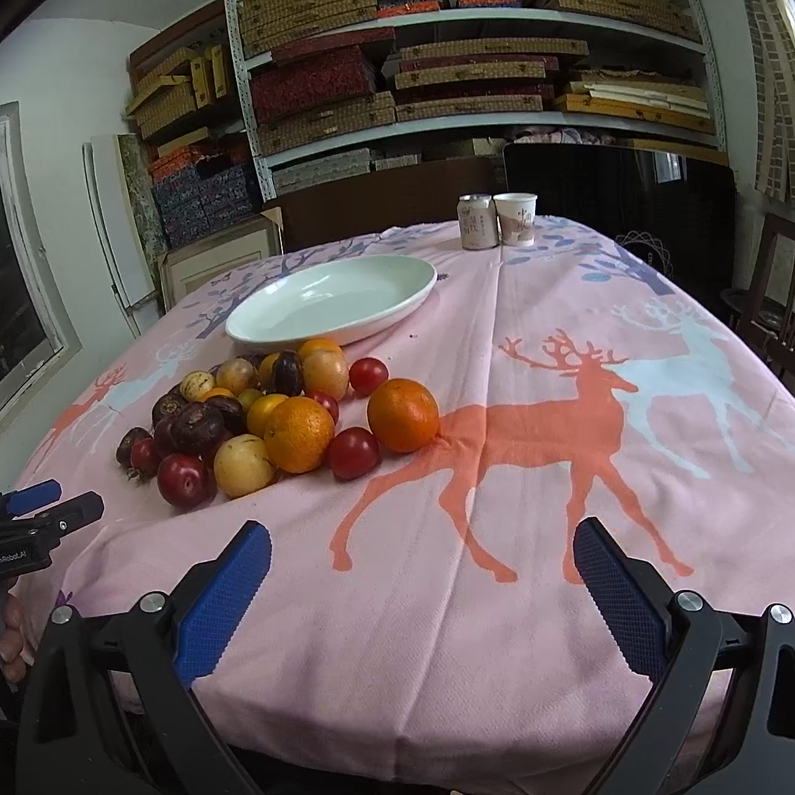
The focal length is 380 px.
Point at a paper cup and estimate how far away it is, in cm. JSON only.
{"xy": [515, 208], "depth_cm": 51.7}
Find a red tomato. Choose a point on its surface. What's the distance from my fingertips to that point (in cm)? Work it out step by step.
Where the fingertips would meet: pixel (427, 520), depth ~ 12.9 cm
Red tomato: pixel (355, 451), depth ~ 21.6 cm
Ahead = object depth - fingertip depth = 21.6 - 12.9 = 8.7 cm
Right of the fingertips ~ -4.1 cm
Down from the fingertips ~ -1.6 cm
Straight-line distance = sqrt(ahead**2 + right**2 + down**2) = sqrt(8.7**2 + (-4.1)**2 + (-1.6)**2) = 9.7 cm
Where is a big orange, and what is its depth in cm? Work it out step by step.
Location: (403, 410)
Edges: (385, 382), (420, 447)
Apparent size = sqrt((420 - 385)**2 + (447 - 382)**2) = 74 px
Actual size ~ 4.3 cm
Depth = focal length * actual size / apparent size = 380 * 4.3 / 74 = 22.1 cm
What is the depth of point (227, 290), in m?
0.664
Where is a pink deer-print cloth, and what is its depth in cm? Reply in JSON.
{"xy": [423, 630], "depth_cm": 13.7}
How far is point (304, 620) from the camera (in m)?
0.145
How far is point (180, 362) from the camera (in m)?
0.428
